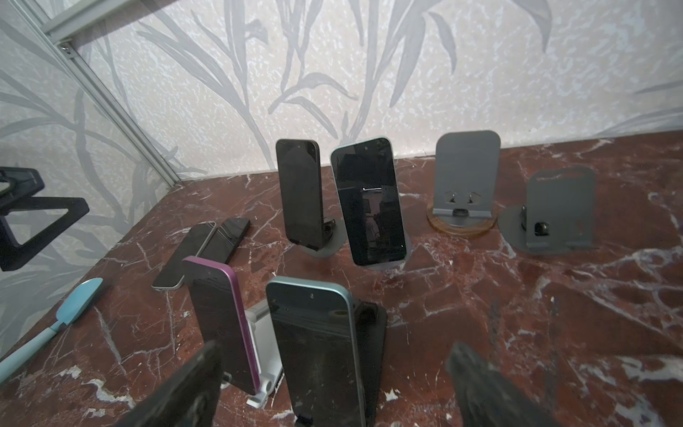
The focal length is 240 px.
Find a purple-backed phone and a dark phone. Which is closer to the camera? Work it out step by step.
Purple-backed phone: at (214, 285), depth ~ 22.5 cm
Dark phone: at (364, 171), depth ~ 27.9 cm
Depths: 22.5 < 27.9
Closer to the camera: purple-backed phone
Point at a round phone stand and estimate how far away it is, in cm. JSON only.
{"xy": [338, 239], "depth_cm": 40.2}
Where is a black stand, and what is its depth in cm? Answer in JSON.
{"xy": [549, 226], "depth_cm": 27.0}
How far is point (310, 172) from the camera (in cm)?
31.5
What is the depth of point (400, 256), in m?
0.31
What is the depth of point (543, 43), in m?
0.36
